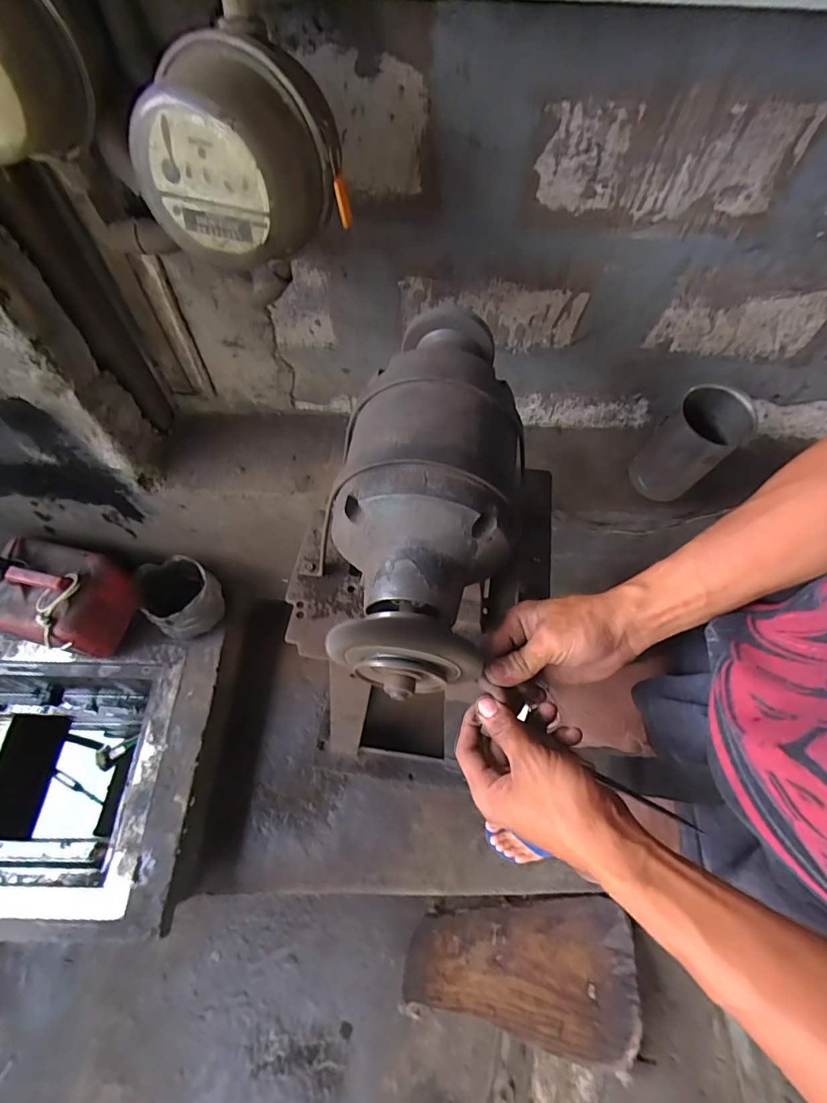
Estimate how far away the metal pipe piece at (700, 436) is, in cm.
88.3
